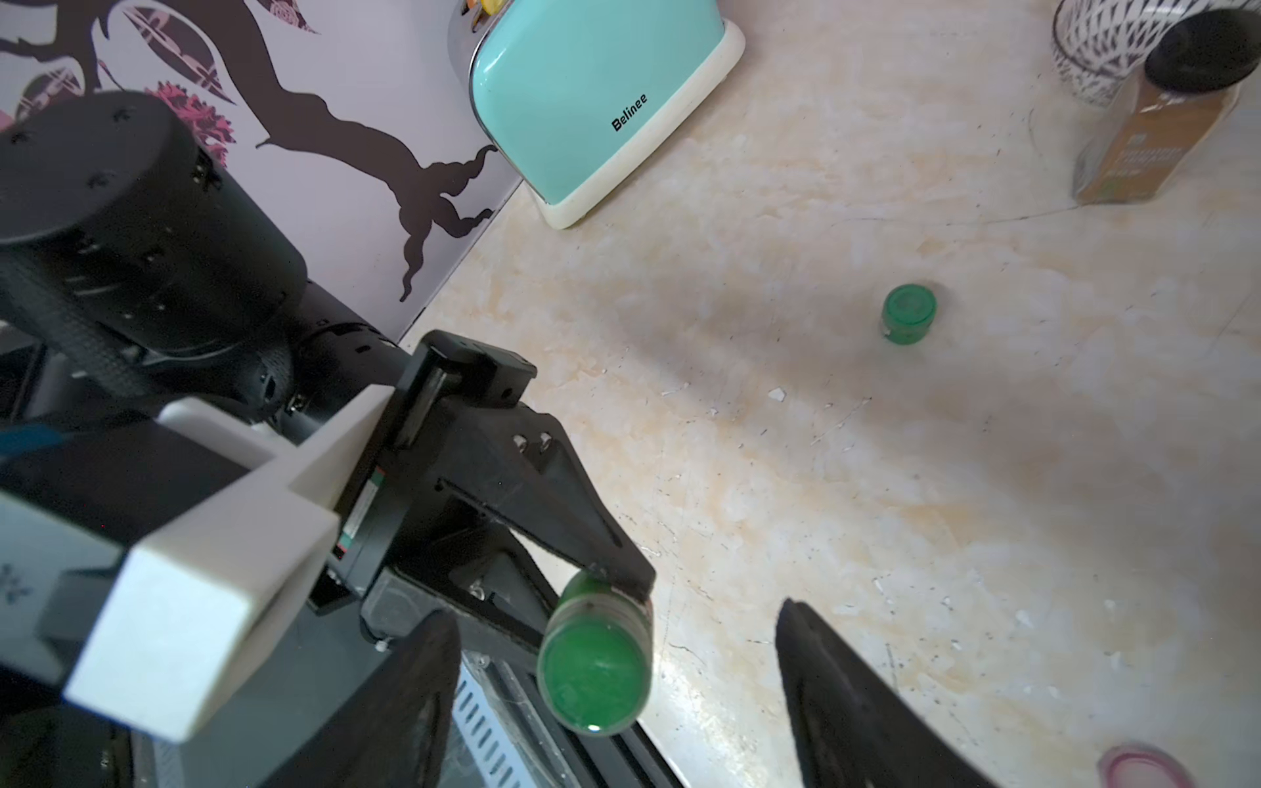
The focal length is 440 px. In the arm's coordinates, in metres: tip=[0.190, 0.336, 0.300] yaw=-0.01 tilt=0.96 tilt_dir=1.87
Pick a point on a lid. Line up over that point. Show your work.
Lid: pixel (593, 663)
Going straight down, the gripper lands at: (767, 608)
Error right in the image ~ -0.019 m
Error up in the image ~ -0.009 m
Image right, in the arm's axes = (cos(yaw), sin(yaw)) = (cos(-0.01), sin(-0.01)) = (1.000, -0.010)
Image up, in the arm's axes = (-sin(yaw), cos(yaw)) = (0.010, 1.000)
Move = error right * image right + error up * image up = -0.019 * (1.000, -0.010) + (-0.009) * (0.010, 1.000) = (-0.019, -0.009) m
Goal = tip + move = (0.190, 0.336) + (-0.019, -0.009) = (0.171, 0.327) m
Distance to move = sqrt((-0.019)**2 + (-0.009)**2) = 0.021 m
Lined up before moving (within 0.02 m)? 0.021 >= 0.02, so no
